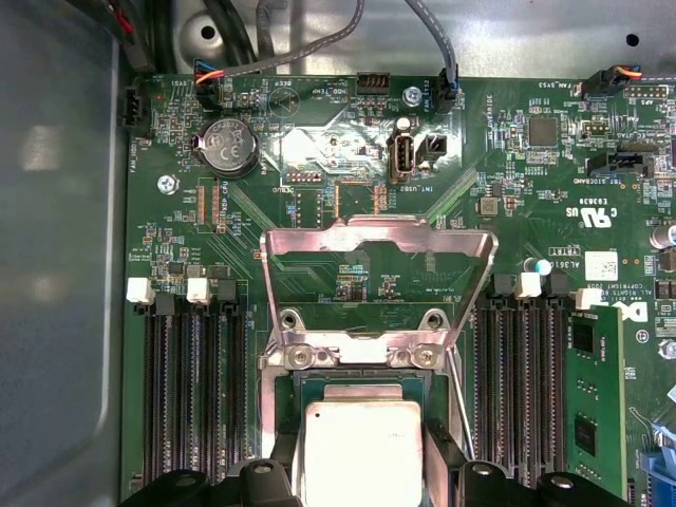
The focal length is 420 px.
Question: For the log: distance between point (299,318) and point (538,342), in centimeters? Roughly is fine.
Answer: Approximately 9cm

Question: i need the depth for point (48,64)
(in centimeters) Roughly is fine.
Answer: Approximately 12cm

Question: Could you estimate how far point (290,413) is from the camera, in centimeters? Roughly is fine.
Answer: Approximately 16cm

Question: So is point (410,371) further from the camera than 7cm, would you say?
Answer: Yes

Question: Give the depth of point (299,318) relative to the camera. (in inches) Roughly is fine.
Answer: Approximately 6in

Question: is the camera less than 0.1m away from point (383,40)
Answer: No

